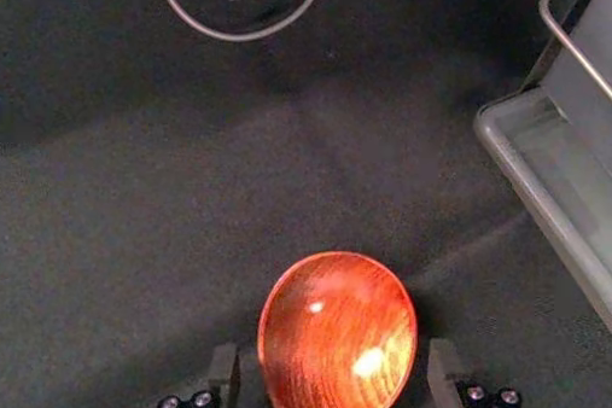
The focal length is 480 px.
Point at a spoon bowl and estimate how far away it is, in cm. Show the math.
Position in the image: (339, 338)
Opposite edges: (262, 370), (416, 330)
Size in pixels = √((416 − 262)² + (370 − 330)²) = 159 px
Actual size ≈ 6.2 cm
Distance = focal length × actual size ÷ size in pixels = 480 × 6.2 ÷ 159 = 18.7 cm
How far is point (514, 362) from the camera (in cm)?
19.8
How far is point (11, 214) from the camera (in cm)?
23.8
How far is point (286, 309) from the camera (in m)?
0.196
